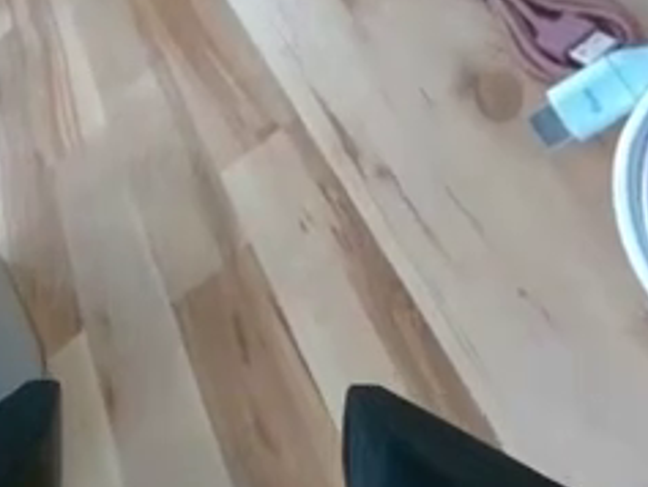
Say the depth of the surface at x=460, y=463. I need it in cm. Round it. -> About 9 centimeters from the camera.
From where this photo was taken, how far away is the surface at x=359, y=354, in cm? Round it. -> 32 centimeters or so.
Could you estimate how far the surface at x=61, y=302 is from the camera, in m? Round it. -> I'd say 0.42 meters.
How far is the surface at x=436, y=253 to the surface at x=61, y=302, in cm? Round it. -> 19 centimeters or so.
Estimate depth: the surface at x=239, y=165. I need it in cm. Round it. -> Looks like 41 centimeters.
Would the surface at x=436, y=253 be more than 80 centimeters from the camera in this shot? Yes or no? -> no
